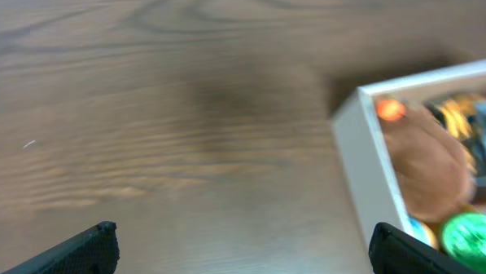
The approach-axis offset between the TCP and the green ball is 11.1 cm.
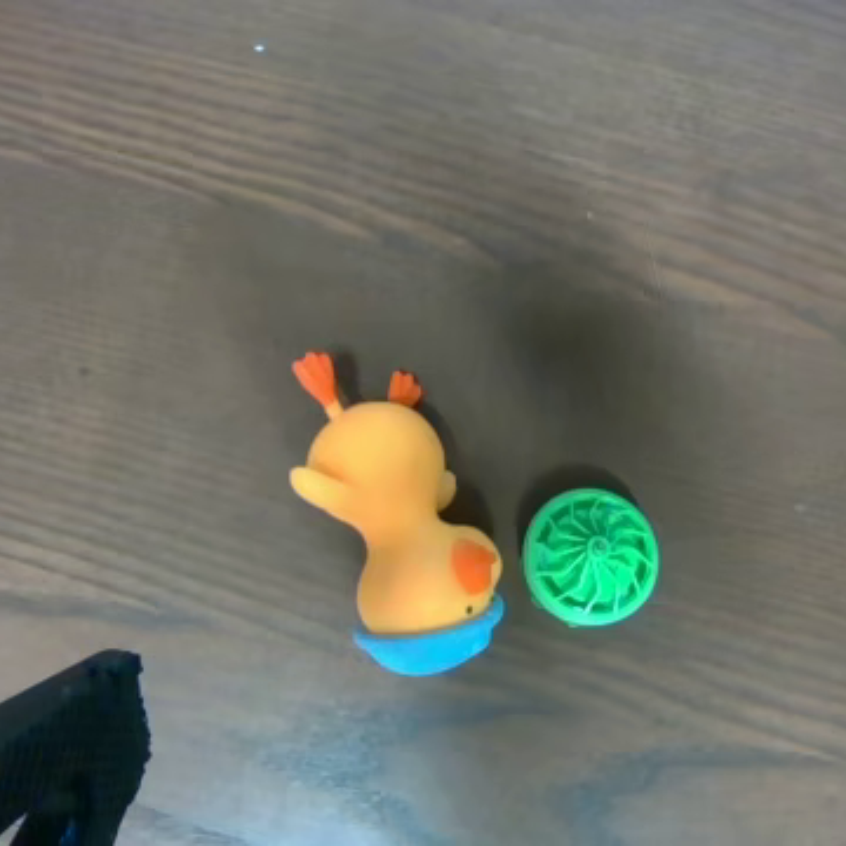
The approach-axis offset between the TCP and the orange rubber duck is 16.4 cm.
